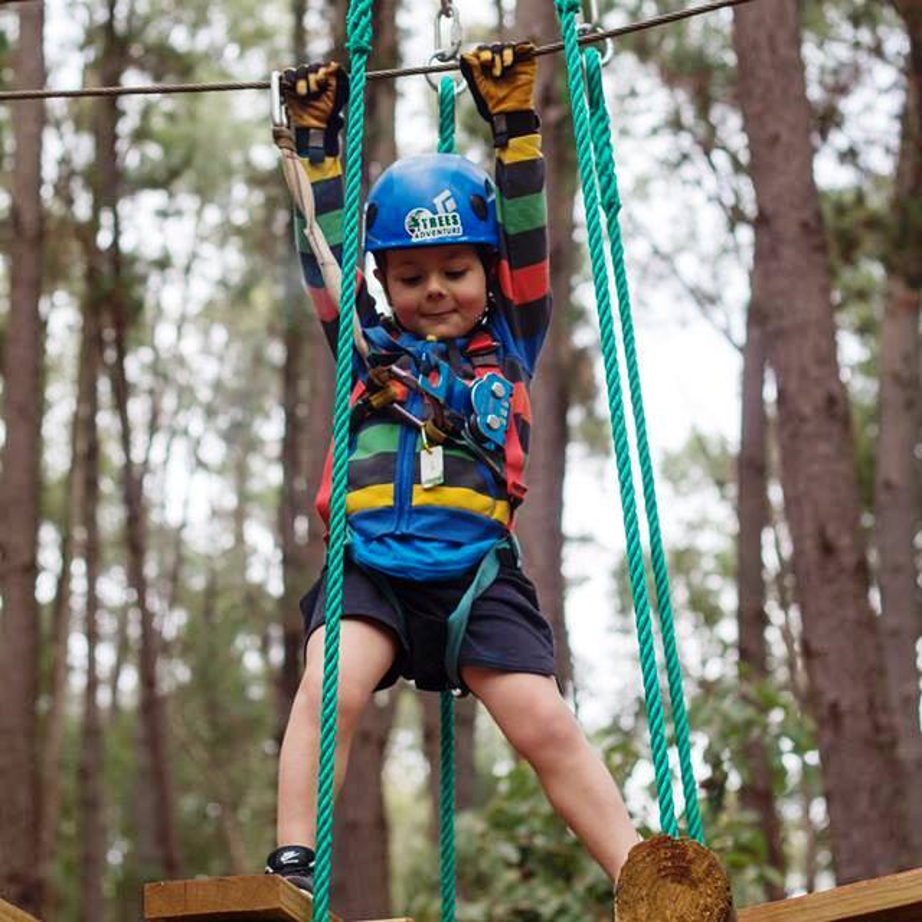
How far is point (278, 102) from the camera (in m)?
3.217
